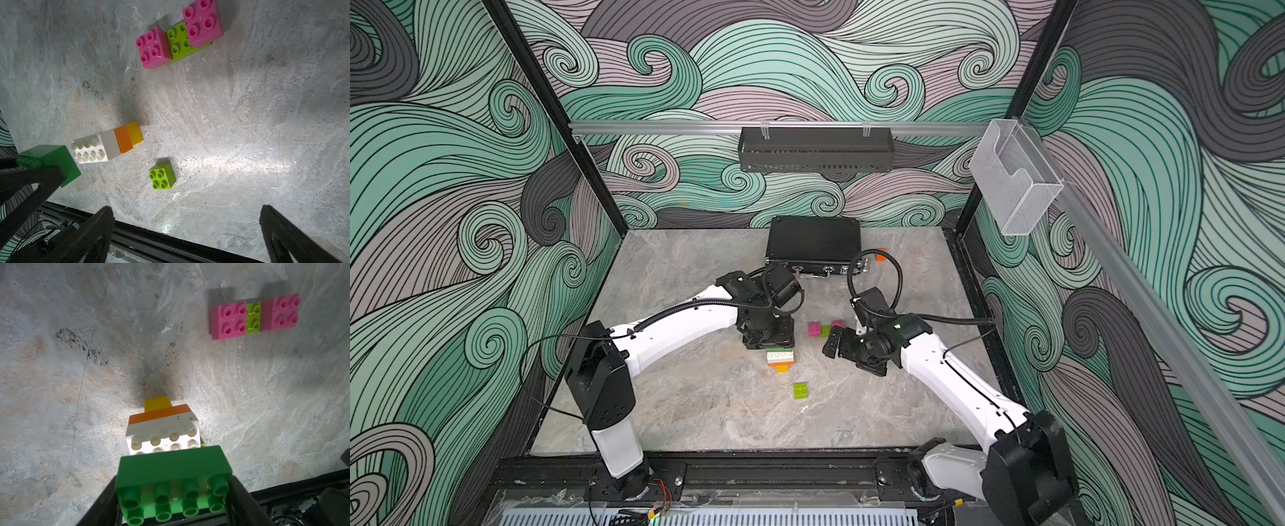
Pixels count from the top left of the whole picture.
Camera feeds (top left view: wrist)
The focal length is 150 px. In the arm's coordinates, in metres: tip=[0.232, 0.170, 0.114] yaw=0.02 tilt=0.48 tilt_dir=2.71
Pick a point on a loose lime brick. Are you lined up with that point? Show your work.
Loose lime brick: at (162, 175)
Where the gripper would land: (221, 150)
Error right in the image ≈ -0.080 m
Error up in the image ≈ -0.043 m
Image right, in the arm's axes = (cos(yaw), sin(yaw)) = (cos(0.02), sin(0.02)) = (1.000, 0.020)
Image up, in the arm's axes = (-sin(yaw), cos(yaw)) = (-0.020, 1.000)
Move = error right × image right + error up × image up = -0.080 × (1.000, 0.020) + (-0.043) × (-0.020, 1.000) = (-0.079, -0.045) m
Goal = tip + move = (0.232, 0.170) + (-0.079, -0.045) = (0.153, 0.125) m
Length of the move = √((-0.079)² + (-0.045)²) = 0.091 m
Lined up (within 0.02 m)? 0.091 ≥ 0.02, so no
